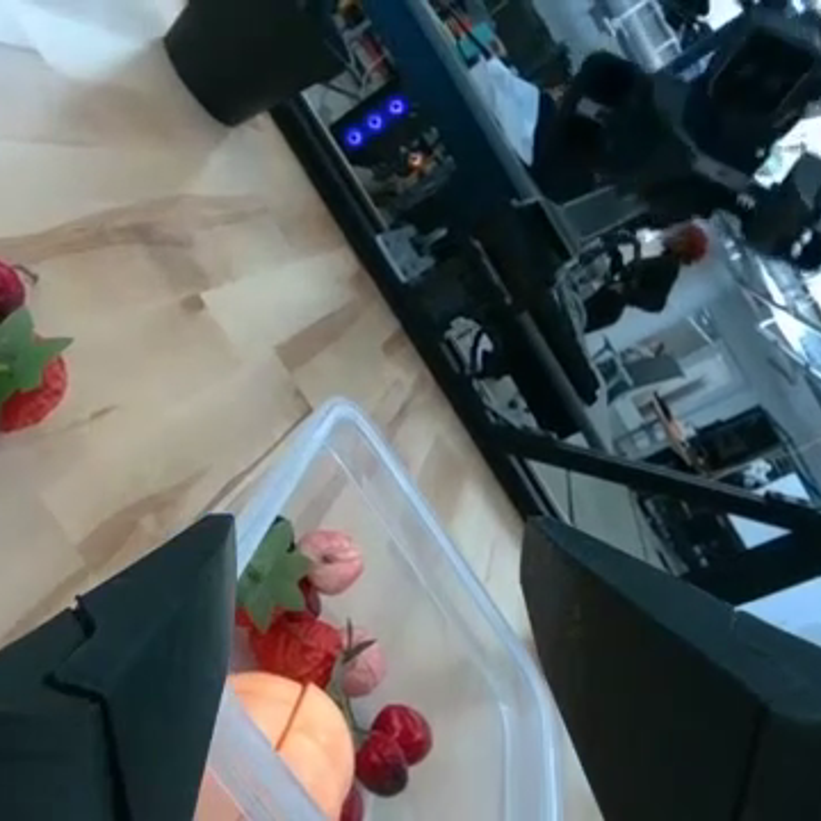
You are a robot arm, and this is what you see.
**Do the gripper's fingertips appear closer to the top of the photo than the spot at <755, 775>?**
Yes

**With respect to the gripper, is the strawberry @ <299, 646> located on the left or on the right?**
Left

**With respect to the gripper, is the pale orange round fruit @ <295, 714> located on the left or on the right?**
Left

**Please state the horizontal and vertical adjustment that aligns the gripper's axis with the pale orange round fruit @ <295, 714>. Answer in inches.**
Left 0.6 inches and down 3.8 inches

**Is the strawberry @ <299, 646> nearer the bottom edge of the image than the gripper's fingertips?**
Yes

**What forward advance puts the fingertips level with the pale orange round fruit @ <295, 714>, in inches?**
~2.9 inches

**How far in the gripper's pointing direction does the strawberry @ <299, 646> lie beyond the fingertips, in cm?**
~12.7 centimetres

